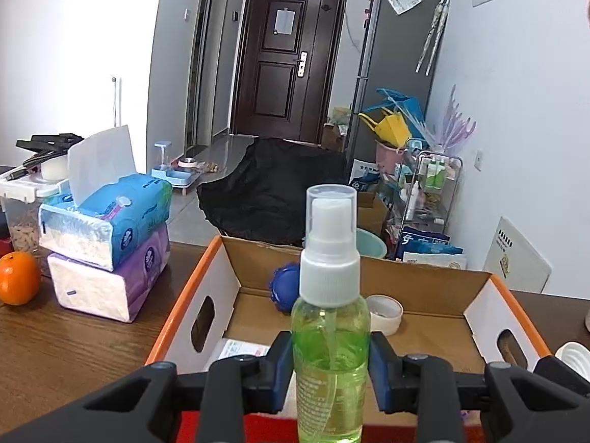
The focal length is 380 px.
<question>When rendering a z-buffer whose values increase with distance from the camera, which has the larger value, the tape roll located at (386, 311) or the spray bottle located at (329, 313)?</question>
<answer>the tape roll</answer>
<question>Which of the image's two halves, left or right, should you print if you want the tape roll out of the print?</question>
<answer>left</answer>
